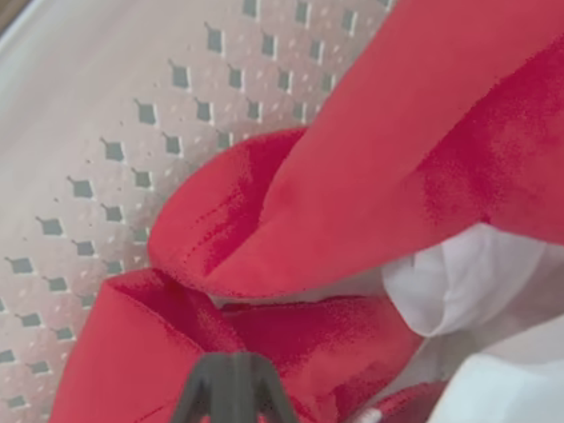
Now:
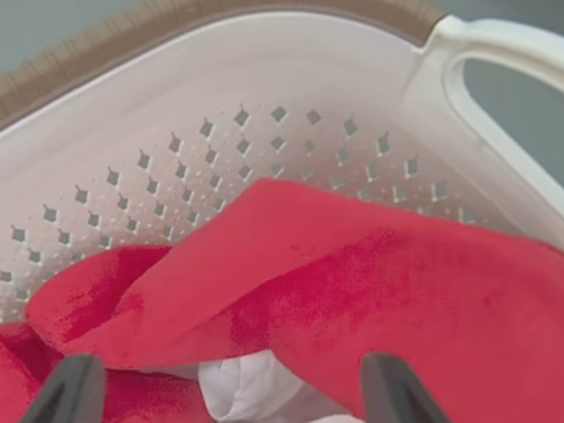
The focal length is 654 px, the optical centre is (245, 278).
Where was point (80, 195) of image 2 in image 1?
[178, 75]
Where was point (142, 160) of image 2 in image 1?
[247, 4]
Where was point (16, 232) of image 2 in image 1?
[110, 148]
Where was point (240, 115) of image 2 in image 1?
out of view
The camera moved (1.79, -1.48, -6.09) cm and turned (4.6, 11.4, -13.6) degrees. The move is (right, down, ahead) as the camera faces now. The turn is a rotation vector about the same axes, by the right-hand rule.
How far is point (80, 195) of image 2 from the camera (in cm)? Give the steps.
In image 1: (178, 75)
Lens distortion: small
Without the rotation = (178, 75) rotated by (-4.6, -11.4, 13.6) degrees = (91, 100)
Parallax in y = 100 - 195 = -95 px
Pixels from centre = 100 - 278 = -178 px
Depth = (focal length * move down - pixels from centre * move ahead) / parallax = (654 * (-1.48) - (-178) * (-6.09)) / (-95) = (-967.92 - 1084.02) / (-95) = -2051.94 / (-95) = 21.6 cm
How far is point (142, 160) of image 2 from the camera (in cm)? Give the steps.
In image 1: (247, 4)
Lens distortion: small
Without the rotation = (247, 4) rotated by (-4.6, -11.4, 13.6) degrees = (176, 54)
Parallax in y = 54 - 160 = -106 px
Pixels from centre = 54 - 278 = -224 px
Depth = (focal length * move down - pixels from centre * move ahead) / parallax = (654 * (-1.48) - (-224) * (-6.09)) / (-106) = (-967.92 - 1364.16) / (-106) = -2332.08 / (-106) = 22.0 cm
